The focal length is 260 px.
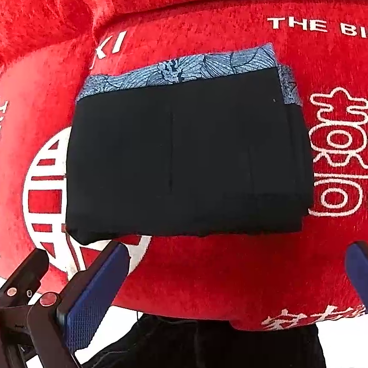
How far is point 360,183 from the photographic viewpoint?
25.9 centimetres

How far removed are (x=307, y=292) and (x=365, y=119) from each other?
23.9 centimetres

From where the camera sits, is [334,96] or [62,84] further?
[62,84]

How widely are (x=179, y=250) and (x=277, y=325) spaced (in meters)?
0.177

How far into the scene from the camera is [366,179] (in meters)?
0.257

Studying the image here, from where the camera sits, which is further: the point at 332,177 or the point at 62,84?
the point at 62,84

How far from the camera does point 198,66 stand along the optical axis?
26.5 centimetres

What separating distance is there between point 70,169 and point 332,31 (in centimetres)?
41.6

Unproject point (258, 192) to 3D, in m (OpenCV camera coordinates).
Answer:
(0.068, 0.008, 0.230)

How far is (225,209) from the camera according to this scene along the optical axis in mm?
238

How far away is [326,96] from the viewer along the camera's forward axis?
28.3cm

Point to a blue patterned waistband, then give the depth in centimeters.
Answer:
(180,72), 27.2 centimeters

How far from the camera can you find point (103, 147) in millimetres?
283

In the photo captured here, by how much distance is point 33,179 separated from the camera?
418 mm

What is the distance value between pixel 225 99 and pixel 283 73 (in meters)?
0.073

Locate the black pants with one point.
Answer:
(188, 160)

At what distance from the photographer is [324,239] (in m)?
0.270

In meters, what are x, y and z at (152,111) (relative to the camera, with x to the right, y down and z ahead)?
(-0.036, -0.077, 0.269)

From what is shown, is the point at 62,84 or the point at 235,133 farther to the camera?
the point at 62,84
